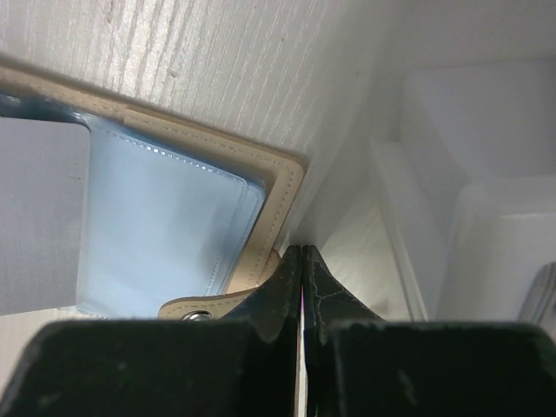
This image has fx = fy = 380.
- depth at the surface at (292, 166): 0.126 m
- the surface at (422, 148) range from camera: 0.092 m
- further back: the surface at (234, 45) or the surface at (381, 287): the surface at (381, 287)
- camera depth of the surface at (80, 305): 0.161 m
- the surface at (347, 163) z distance from camera: 0.125 m
- measured depth of the surface at (72, 335): 0.034 m
